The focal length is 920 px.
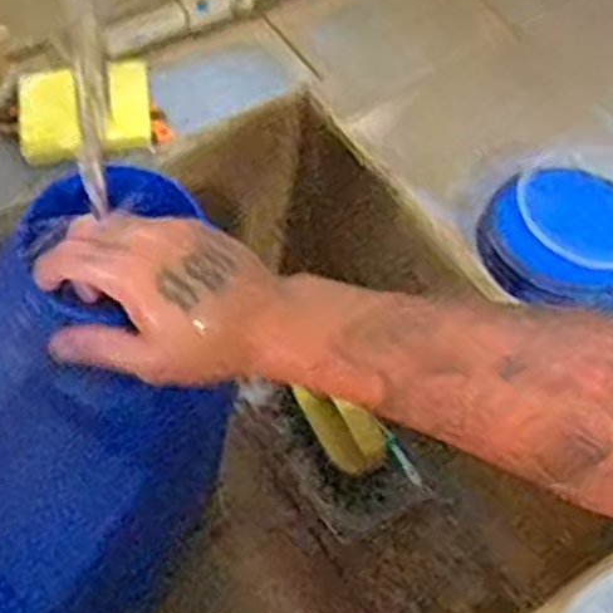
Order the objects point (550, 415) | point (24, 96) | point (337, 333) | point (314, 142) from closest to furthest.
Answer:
point (550, 415), point (337, 333), point (24, 96), point (314, 142)

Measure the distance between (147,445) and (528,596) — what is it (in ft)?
1.14

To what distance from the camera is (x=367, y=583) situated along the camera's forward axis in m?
0.85

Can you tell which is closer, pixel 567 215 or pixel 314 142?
pixel 567 215

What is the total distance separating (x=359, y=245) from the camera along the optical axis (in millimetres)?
842

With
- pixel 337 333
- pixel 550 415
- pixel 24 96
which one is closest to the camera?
pixel 550 415

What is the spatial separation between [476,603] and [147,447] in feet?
1.02

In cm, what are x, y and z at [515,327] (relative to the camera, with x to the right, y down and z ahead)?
(9.5, 0.8, 44.8)

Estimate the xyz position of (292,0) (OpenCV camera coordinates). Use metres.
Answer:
(-0.013, -0.283, 0.840)

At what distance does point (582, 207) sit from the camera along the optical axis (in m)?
0.71

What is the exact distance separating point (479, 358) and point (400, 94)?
424 mm

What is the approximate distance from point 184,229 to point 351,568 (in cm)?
45.6

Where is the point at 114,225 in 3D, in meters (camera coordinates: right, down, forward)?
(-0.105, -0.044, 0.495)

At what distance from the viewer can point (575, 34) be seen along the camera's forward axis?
841 millimetres

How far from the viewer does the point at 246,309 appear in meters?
0.48

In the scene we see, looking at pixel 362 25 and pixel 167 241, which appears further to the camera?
pixel 362 25

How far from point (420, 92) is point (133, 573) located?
48.5 cm

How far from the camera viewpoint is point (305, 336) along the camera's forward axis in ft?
1.54

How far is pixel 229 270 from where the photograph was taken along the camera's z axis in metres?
0.49

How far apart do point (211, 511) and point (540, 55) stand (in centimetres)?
50.0

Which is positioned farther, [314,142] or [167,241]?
[314,142]

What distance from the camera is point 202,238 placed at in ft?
1.66

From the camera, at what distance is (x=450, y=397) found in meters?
0.45
